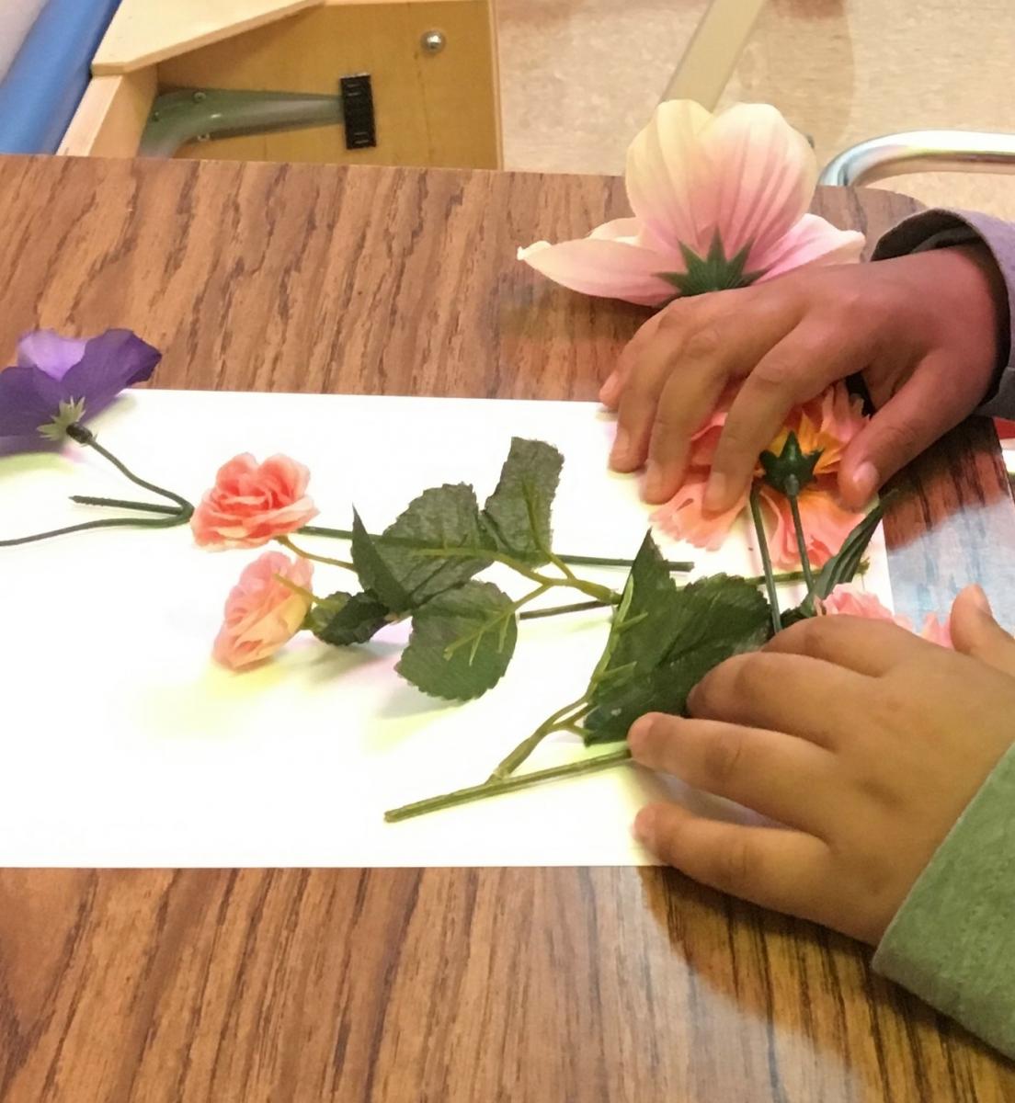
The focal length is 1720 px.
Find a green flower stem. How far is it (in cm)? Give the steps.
Position in the image: (564, 558)
Opposite edges: (299, 531), (693, 568)
Size in pixels = sqrt((693 - 299)^2 + (568 - 531)^2) = 396 px
Real size: about 12.5 cm
Distance = focal length * real size / size in pixels = 1720 * 12.5 / 396 = 54.3 cm
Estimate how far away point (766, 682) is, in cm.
48.4
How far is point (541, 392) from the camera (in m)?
0.60
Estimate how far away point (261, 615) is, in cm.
50.7
